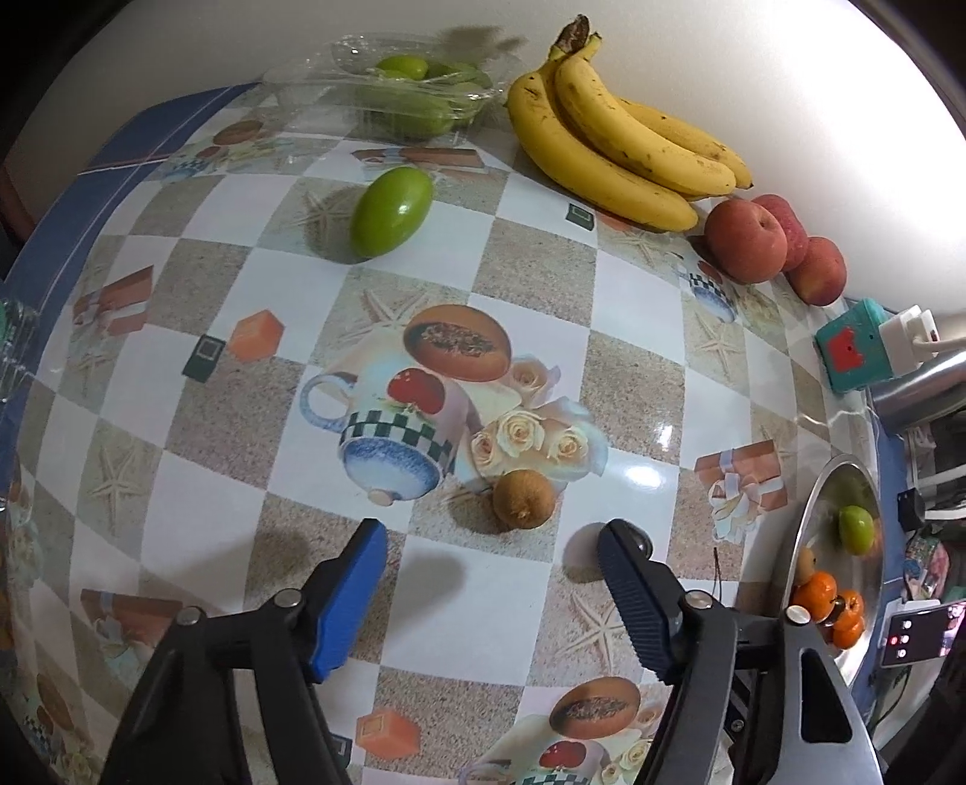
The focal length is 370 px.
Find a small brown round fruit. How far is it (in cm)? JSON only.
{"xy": [524, 500], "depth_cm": 14.4}
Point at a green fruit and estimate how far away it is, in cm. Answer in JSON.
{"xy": [393, 205], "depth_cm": 15.6}
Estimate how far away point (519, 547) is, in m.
0.160
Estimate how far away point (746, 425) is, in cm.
20.6
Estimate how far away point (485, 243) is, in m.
0.195
